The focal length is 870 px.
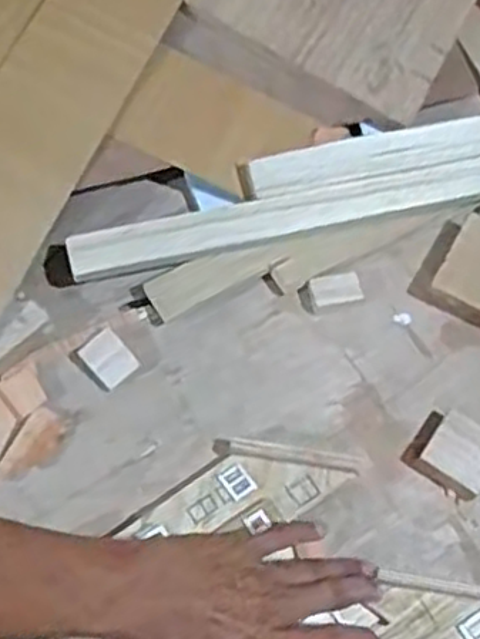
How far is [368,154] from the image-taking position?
73.6cm

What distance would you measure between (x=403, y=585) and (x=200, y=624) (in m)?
0.177

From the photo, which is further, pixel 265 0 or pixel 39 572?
pixel 265 0

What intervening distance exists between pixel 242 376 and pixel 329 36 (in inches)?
12.63

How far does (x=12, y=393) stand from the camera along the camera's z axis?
2.232 feet

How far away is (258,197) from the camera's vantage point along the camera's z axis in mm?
726

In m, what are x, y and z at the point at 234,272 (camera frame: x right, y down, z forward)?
(-0.005, -0.039, 0.720)

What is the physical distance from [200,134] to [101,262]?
0.143 metres

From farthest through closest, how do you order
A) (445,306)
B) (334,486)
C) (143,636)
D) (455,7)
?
(455,7) > (445,306) > (334,486) > (143,636)

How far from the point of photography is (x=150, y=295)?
0.712 metres

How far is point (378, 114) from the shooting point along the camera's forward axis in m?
0.768

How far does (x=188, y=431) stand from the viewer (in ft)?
2.233

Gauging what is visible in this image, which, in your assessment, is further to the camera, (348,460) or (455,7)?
(455,7)

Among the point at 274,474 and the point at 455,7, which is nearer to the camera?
the point at 274,474

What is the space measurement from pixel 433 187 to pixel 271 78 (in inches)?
6.67

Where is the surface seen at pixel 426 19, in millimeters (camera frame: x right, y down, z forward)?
(174, -280, 805)

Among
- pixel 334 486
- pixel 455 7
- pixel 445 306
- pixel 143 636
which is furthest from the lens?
pixel 455 7

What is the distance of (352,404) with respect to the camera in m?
0.691

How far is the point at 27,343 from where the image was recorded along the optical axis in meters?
0.690

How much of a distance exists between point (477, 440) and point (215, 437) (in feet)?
0.656

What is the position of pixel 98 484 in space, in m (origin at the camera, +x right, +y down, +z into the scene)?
(-0.106, 0.124, 0.661)

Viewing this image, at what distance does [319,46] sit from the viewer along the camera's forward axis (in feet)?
2.545

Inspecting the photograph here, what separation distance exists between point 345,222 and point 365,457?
0.201m
